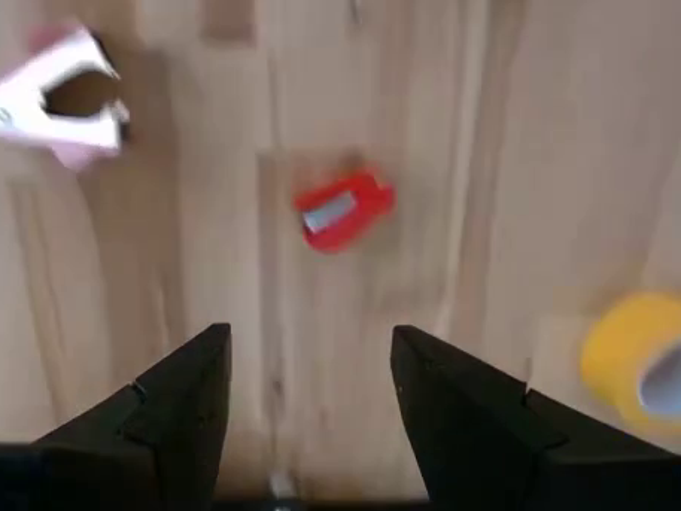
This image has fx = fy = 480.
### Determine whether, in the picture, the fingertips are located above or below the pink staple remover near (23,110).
below

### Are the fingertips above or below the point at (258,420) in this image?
above

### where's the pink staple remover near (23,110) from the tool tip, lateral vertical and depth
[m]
left: 0.100 m, up: 0.051 m, forward: 0.086 m

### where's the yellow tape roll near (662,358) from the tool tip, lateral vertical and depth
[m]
right: 0.175 m, down: 0.060 m, forward: 0.103 m

